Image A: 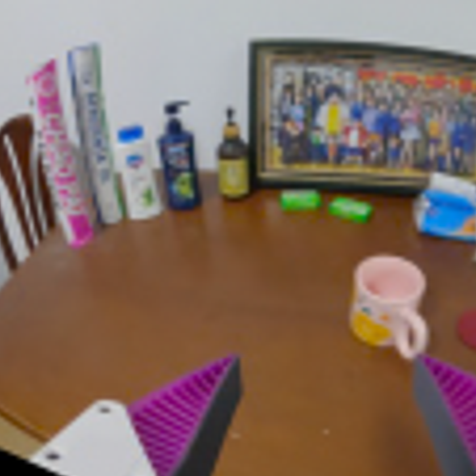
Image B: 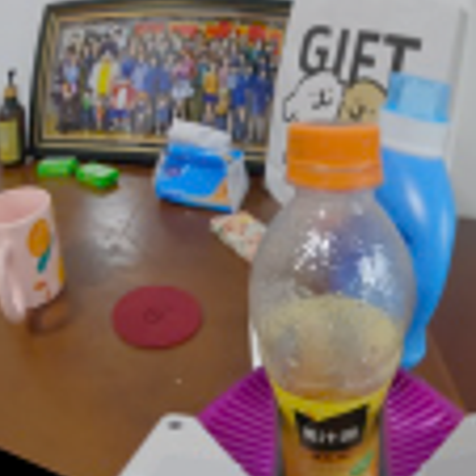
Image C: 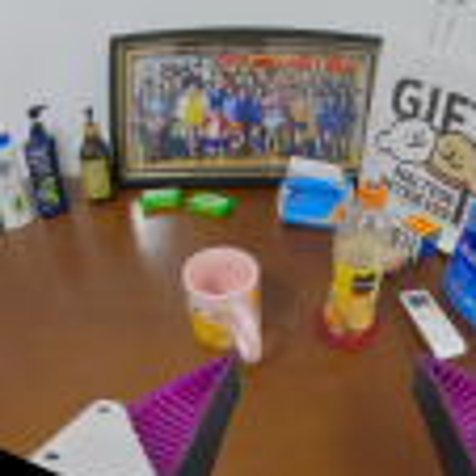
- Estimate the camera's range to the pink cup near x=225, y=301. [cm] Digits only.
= 41.4
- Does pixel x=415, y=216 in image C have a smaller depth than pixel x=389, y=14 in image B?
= no
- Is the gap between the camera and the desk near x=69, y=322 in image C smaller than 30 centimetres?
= no
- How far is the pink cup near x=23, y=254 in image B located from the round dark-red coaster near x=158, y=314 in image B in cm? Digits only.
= 15.0
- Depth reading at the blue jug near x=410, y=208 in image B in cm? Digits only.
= 24.1
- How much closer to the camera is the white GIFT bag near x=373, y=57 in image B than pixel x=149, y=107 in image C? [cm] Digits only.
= 38.6
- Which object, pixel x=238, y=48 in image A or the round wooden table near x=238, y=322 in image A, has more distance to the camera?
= pixel x=238, y=48 in image A
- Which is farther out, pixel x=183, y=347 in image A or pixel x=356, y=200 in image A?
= pixel x=356, y=200 in image A
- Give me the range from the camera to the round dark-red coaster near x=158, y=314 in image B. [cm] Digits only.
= 35.4
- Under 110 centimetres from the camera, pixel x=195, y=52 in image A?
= yes
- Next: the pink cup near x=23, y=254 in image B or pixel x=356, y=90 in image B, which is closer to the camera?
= pink cup near x=23, y=254 in image B
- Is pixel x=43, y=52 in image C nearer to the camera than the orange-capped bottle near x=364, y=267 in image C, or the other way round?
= orange-capped bottle near x=364, y=267 in image C
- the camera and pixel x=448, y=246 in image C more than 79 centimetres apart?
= no
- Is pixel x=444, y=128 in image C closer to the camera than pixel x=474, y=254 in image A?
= yes
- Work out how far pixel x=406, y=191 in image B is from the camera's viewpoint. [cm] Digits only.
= 24.6
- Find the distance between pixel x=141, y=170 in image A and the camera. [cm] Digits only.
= 75.8
